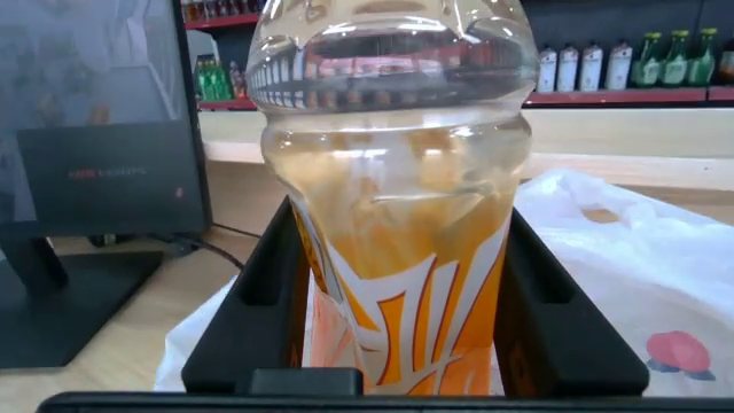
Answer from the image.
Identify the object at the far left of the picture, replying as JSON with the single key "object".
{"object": "black monitor on a stand"}
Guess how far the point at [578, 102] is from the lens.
1503 millimetres
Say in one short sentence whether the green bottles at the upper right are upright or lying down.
The green bottles are standing upright.
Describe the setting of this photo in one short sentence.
It looks like a shop counter with shelves of bottles in the background.
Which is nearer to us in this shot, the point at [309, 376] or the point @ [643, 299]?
the point at [309, 376]
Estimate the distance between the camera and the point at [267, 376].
62 millimetres
